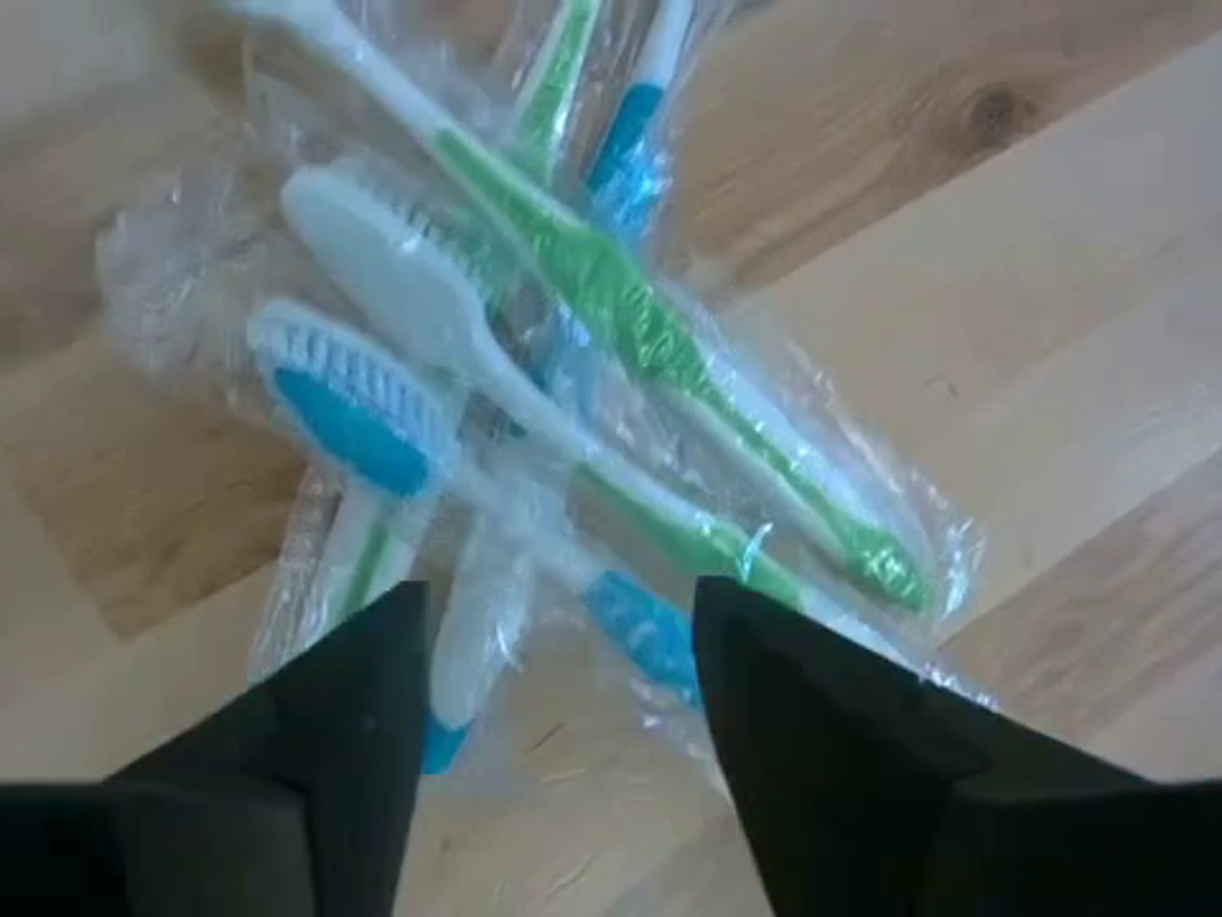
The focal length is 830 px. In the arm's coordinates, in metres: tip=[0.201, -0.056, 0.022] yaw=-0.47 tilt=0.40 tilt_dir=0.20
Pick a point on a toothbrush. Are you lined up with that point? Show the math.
Toothbrush: pixel (584, 266)
Going straight down, the gripper lands at: (533, 584)
Error right in the image: about 0.007 m
Error up in the image: about 0.047 m
Image right, in the arm's axes = (cos(yaw), sin(yaw)) = (cos(-0.47), sin(-0.47)) = (0.892, -0.453)
Image up, in the arm's axes = (-sin(yaw), cos(yaw)) = (0.453, 0.892)
Move = error right * image right + error up * image up = 0.007 * (0.892, -0.453) + 0.047 * (0.453, 0.892) = (0.028, 0.039) m
Target = tip + move = (0.201, -0.056) + (0.028, 0.039) = (0.229, -0.017) m
Length of the move = sqrt(0.028^2 + 0.039^2) = 0.048 m
Lined up (within 0.02 m)? 0.048 >= 0.02, so no
